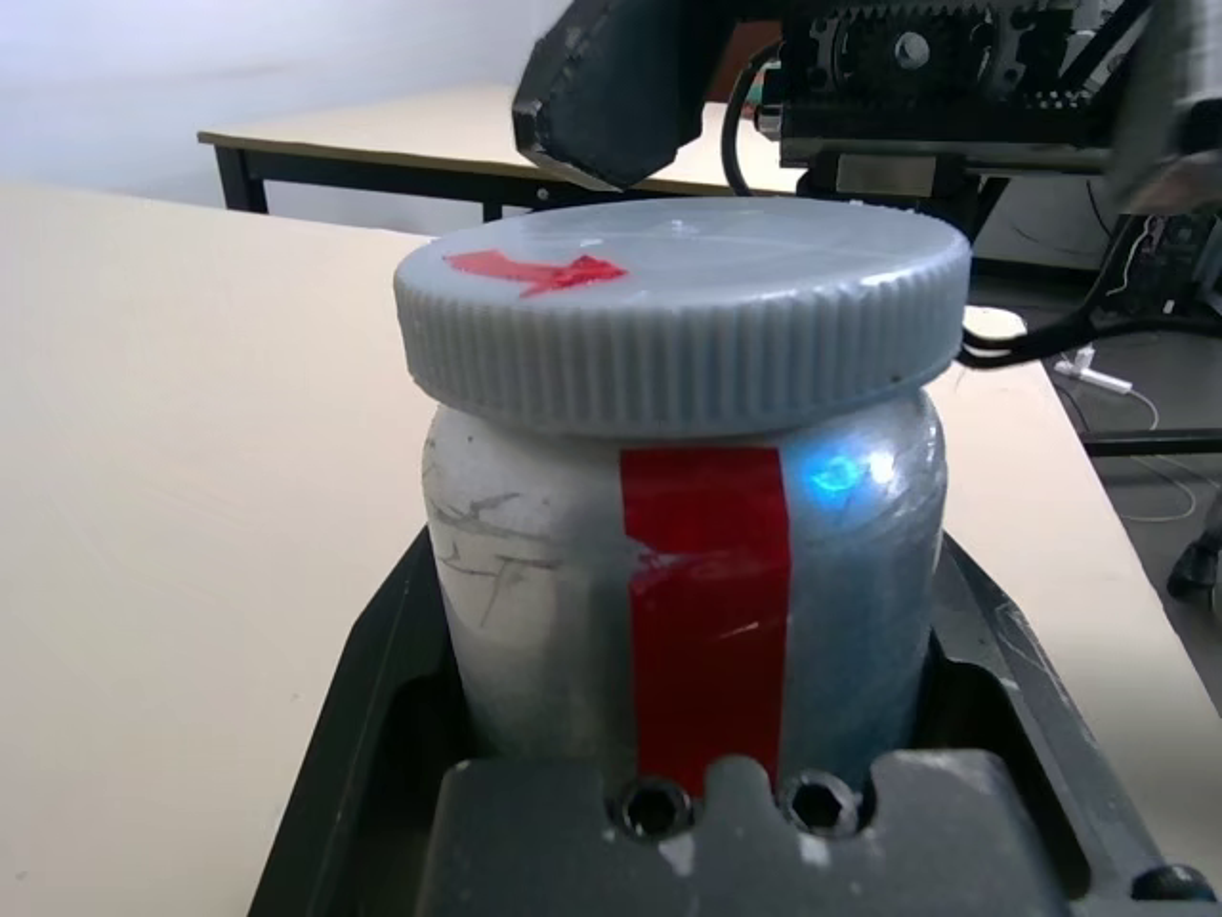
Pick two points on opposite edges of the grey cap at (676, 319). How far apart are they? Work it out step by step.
Actual size ≈ 5.3 cm
Endpoints: (401, 331), (962, 307)
Apparent size = √((962 - 401)² + (331 - 307)²) = 562 px
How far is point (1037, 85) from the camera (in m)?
0.147
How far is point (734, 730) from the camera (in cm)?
7.4
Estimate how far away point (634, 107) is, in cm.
13.7
